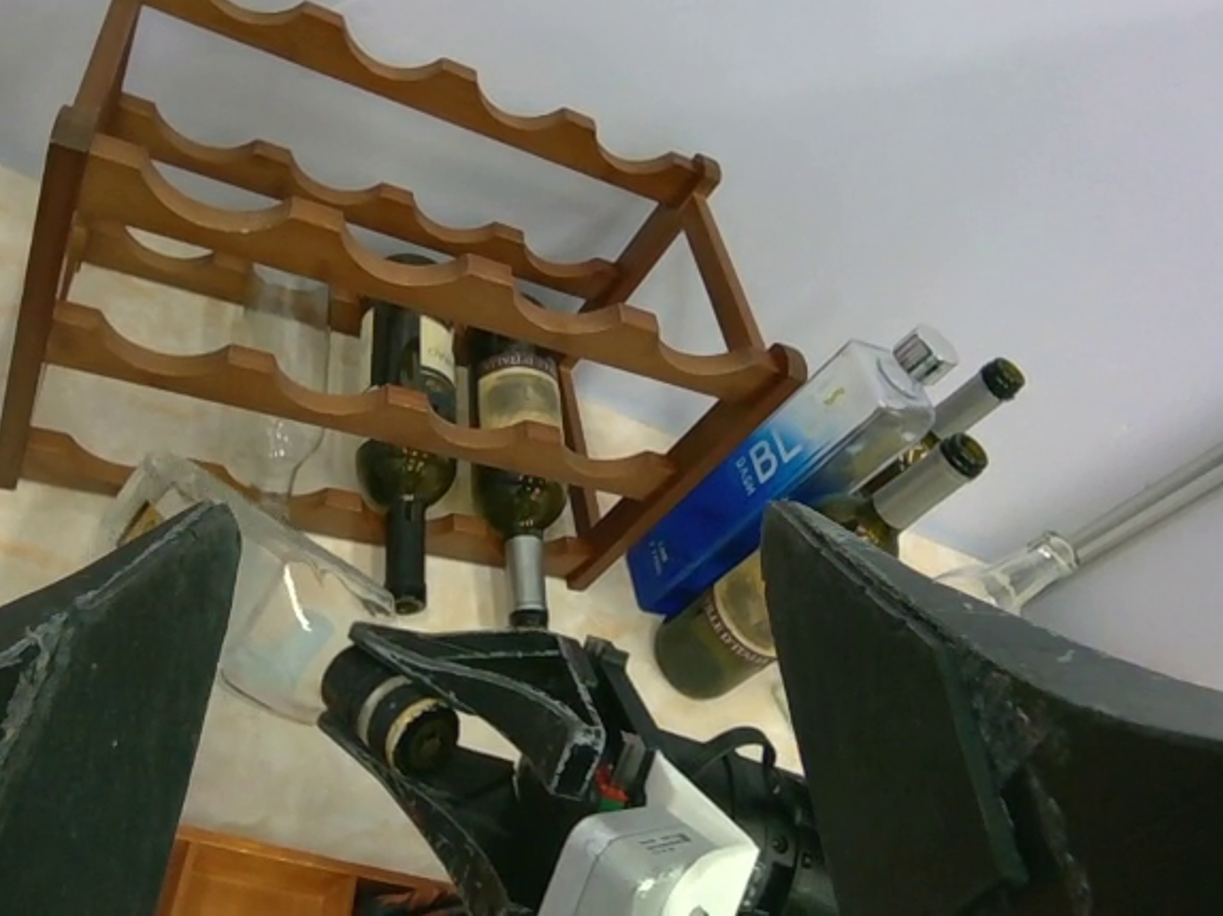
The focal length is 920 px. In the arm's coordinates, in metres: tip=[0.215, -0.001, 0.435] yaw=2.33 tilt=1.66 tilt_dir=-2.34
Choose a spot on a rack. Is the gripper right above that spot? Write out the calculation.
Rack: pixel (107, 192)
Going straight down, the gripper lands: below the image
Error right in the image ≈ -0.115 m
Error up in the image ≈ 0.276 m
Image right, in the arm's axes = (cos(yaw), sin(yaw)) = (cos(2.33), sin(2.33)) = (-0.688, 0.725)
Image up, in the arm's axes = (-sin(yaw), cos(yaw)) = (-0.725, -0.688)
Move = error right * image right + error up * image up = -0.115 * (-0.688, 0.725) + 0.276 * (-0.725, -0.688) = (-0.121, -0.273) m
Goal = tip + move = (0.215, -0.001) + (-0.121, -0.273) = (0.094, -0.274) m
Distance to move = sqrt((-0.121)^2 + (-0.273)^2) = 0.299 m
Lined up (within 0.02 m)? 0.299 >= 0.02, so no
